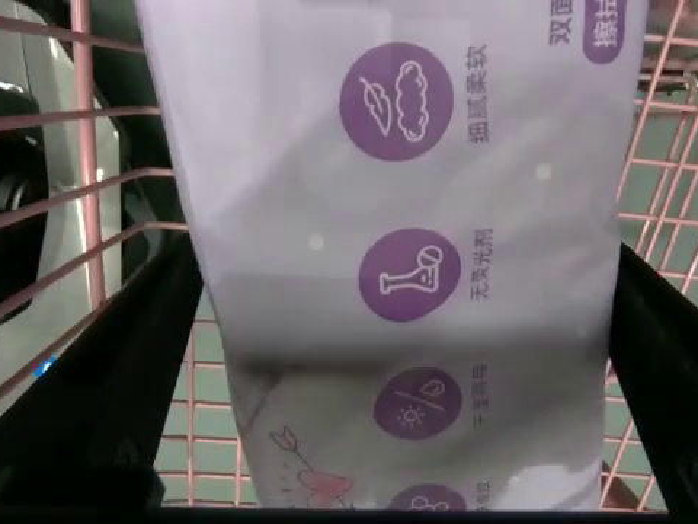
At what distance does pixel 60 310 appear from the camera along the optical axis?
2.033 feet

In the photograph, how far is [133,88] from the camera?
0.630 meters

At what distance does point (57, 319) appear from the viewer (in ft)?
2.049

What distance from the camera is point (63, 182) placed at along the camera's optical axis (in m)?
0.564

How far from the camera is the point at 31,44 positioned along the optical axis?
20.24 inches

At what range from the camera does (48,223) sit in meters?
0.575

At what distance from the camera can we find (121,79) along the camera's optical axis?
0.618 m

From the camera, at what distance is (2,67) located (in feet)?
1.712

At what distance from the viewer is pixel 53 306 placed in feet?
2.028

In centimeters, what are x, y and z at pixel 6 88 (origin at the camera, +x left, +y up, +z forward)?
(38.6, 19.6, 53.2)
